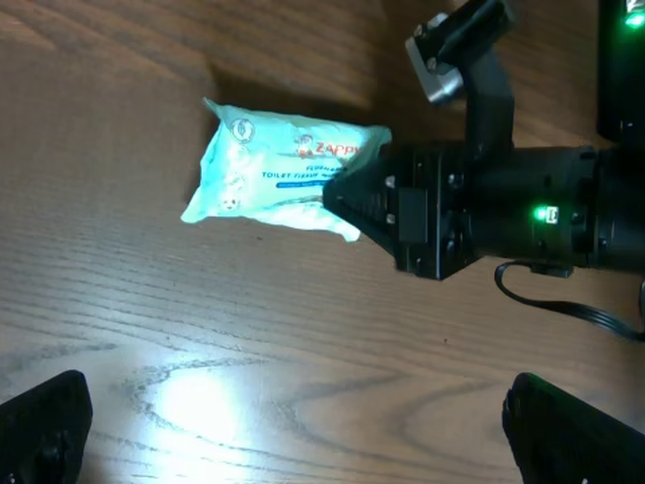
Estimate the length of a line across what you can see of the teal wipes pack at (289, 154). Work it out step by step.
Actual size ≈ 7.0 cm
Edges: (278, 225), (295, 116)
Apparent size = √((295 - 278)² + (225 - 116)²) = 110 px
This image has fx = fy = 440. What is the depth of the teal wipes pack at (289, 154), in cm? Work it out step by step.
Distance from the camera = focal length × actual size / apparent size = 440 × 7.0 / 110 = 28.0 cm
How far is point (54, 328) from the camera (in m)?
0.288
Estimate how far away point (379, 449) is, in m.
0.359
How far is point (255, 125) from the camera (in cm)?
26.0
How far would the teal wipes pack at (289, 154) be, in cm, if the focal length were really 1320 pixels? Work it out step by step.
Distance from the camera = focal length × actual size / apparent size = 1320 × 7.0 / 110 = 84.0 cm
